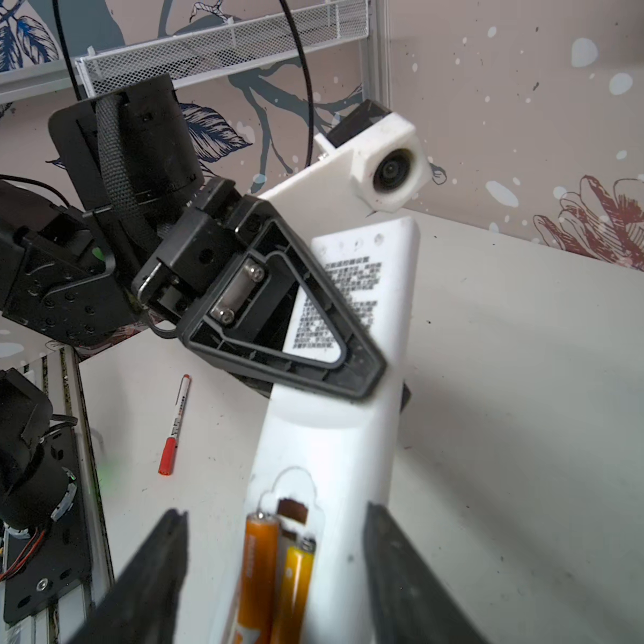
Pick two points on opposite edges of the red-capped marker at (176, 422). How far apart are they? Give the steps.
True size ≈ 13.4 cm
Opposite edges: (164, 475), (187, 374)
Apparent size = √((187 − 164)² + (475 − 374)²) = 104 px
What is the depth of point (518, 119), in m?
0.572
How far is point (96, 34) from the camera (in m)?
0.515
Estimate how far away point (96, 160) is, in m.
0.201
